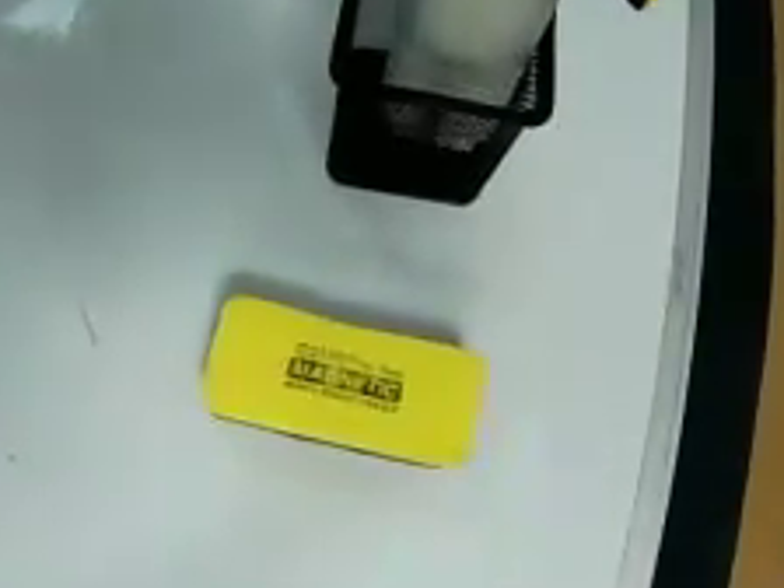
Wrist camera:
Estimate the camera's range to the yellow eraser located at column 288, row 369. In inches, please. Roughly 11.2 inches.
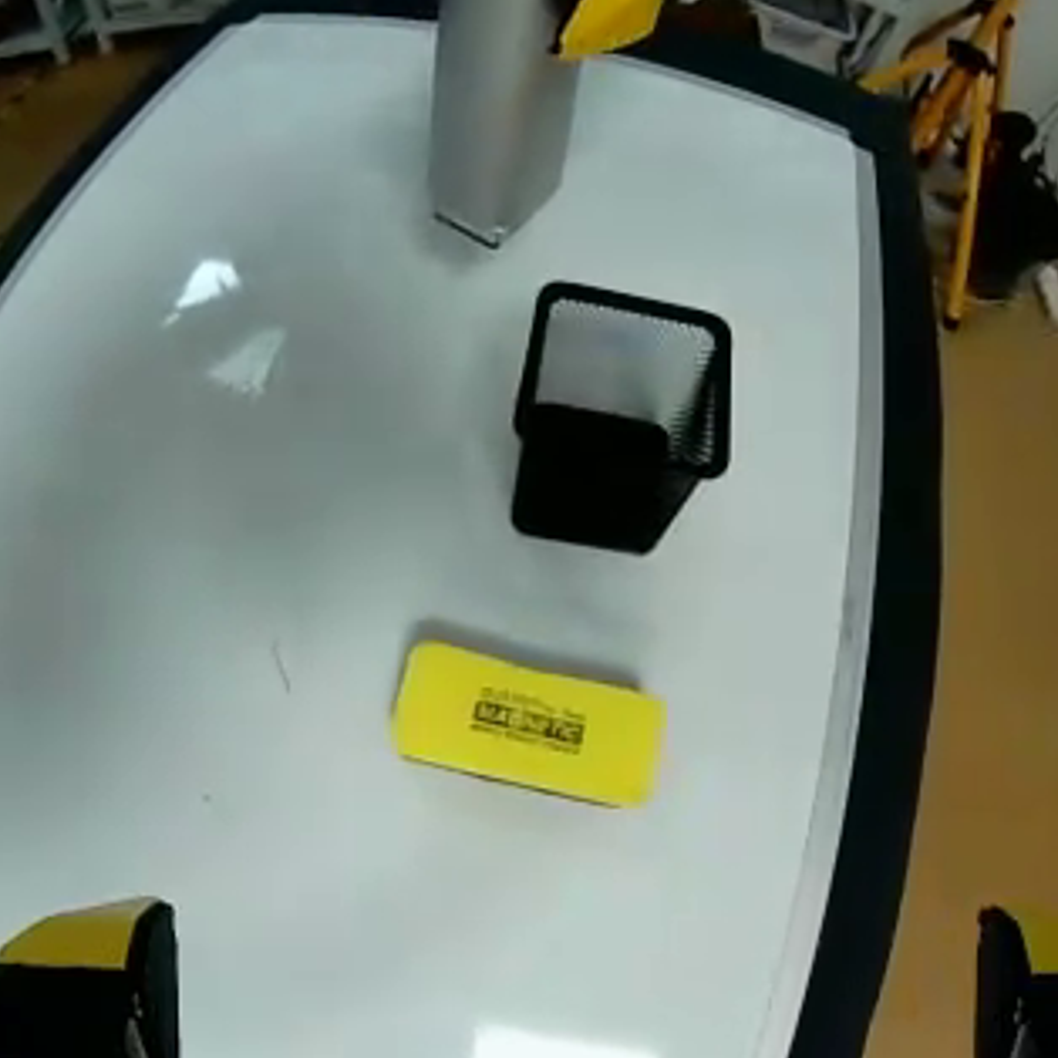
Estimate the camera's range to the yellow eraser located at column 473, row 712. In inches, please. Roughly 11.2 inches.
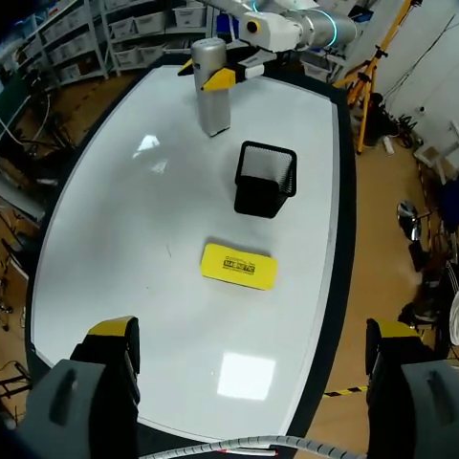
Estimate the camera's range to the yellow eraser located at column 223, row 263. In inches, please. Roughly 11.2 inches.
